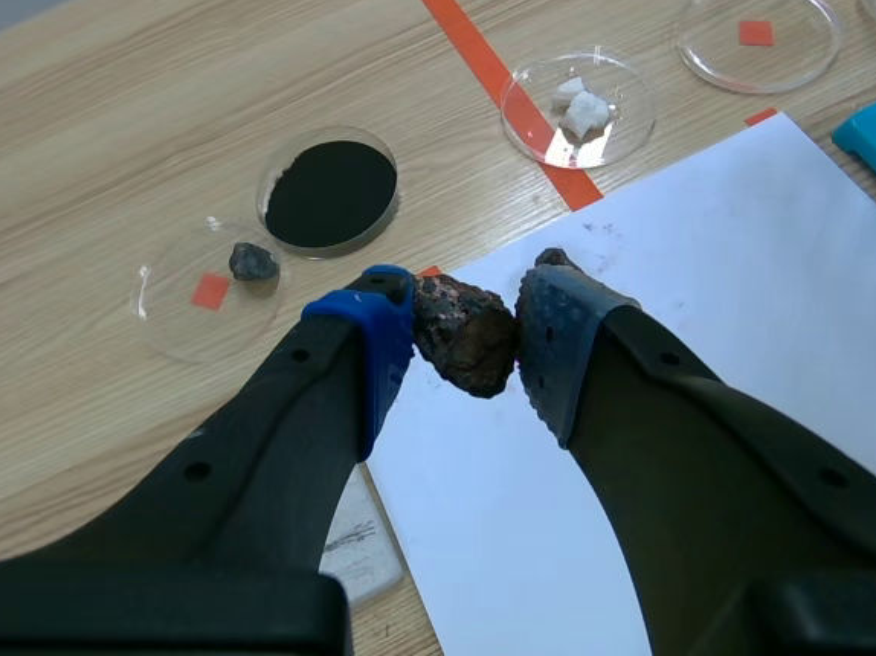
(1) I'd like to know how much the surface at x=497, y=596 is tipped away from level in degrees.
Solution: 0°
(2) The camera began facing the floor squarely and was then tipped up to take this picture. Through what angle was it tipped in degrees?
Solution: 24°
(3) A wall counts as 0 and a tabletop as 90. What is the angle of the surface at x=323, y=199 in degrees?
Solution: 89°
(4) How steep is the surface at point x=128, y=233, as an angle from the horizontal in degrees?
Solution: 0°
